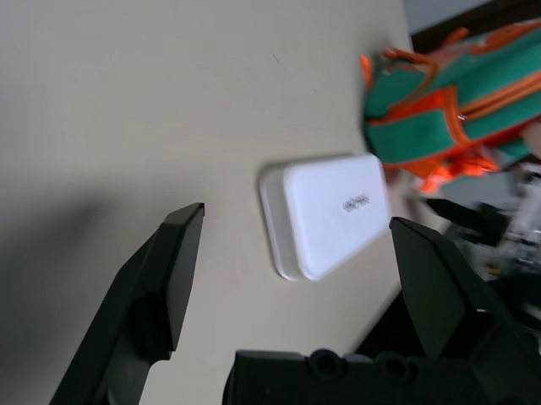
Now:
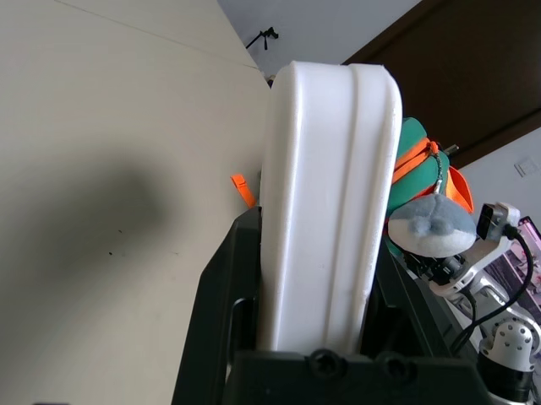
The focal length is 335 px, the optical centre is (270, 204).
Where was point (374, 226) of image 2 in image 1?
moved
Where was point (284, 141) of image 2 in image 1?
moved
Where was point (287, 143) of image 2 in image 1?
moved
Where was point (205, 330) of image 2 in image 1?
on the gripper
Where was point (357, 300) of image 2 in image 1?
moved
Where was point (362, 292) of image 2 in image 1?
moved
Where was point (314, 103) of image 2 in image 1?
moved
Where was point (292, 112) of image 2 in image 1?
moved
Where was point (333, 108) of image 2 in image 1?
moved
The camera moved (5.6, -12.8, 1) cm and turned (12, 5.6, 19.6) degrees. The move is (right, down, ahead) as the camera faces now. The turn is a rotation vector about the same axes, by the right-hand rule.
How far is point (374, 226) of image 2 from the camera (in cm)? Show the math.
Match in image 1: it moved, so can't triangulate
Depth by eye: about 8.0 cm
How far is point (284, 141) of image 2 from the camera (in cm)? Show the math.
Match in image 1: it moved, so can't triangulate
Depth by eye: about 7.4 cm
